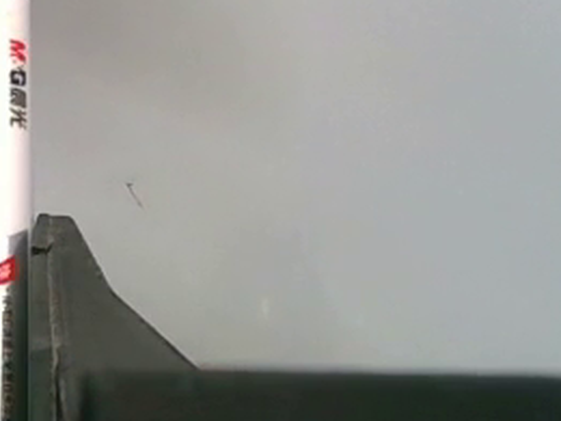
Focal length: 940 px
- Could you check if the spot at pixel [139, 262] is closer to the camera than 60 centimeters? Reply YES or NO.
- YES
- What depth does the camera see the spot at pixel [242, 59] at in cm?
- 29.4 centimeters
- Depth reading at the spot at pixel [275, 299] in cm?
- 31.8 centimeters
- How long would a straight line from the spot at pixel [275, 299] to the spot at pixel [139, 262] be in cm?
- 4.8 centimeters
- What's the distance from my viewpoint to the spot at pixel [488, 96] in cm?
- 28.2 centimeters
